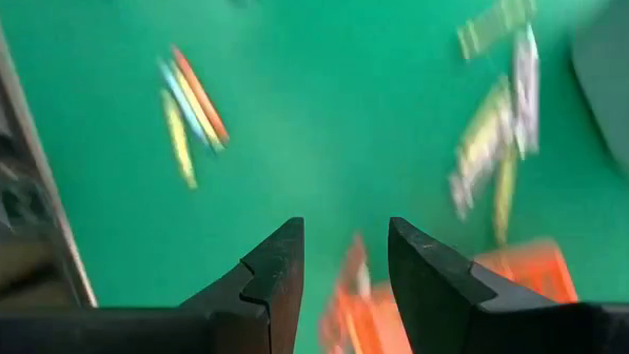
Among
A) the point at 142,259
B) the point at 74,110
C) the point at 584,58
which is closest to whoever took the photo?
the point at 584,58

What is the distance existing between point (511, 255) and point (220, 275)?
0.823ft

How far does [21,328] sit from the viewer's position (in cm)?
3.4

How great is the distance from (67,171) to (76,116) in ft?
0.18

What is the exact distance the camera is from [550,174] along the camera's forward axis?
0.932ft

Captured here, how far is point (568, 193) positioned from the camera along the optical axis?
0.922ft

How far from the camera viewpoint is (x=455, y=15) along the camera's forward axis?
0.30m

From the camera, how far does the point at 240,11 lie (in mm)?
328

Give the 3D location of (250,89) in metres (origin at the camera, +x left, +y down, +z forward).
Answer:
(0.059, -0.082, 0.320)

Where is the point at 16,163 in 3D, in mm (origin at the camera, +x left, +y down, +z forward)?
(285, -12, 330)

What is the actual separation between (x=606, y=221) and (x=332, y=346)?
0.819ft

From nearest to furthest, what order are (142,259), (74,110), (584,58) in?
(584,58) → (142,259) → (74,110)

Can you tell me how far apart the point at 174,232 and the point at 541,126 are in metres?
0.34

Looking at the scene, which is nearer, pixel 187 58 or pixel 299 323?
pixel 299 323

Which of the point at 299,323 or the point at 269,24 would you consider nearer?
the point at 299,323

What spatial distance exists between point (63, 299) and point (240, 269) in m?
0.34

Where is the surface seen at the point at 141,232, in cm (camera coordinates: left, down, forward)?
(16.0, 5.1, 31.9)

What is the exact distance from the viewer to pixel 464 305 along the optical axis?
0.205 ft

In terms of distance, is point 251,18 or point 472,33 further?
point 251,18

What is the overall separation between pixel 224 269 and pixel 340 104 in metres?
0.18

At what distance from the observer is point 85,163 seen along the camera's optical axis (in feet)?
1.09

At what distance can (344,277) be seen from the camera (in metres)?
0.29

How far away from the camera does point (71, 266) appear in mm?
323
